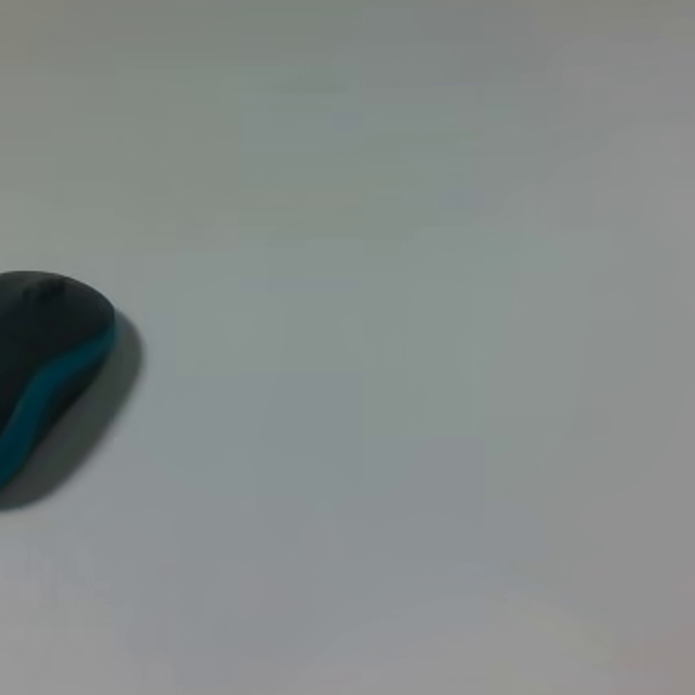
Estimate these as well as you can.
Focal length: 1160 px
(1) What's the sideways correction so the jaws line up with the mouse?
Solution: left by 83 millimetres
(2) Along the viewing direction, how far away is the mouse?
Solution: ~399 millimetres
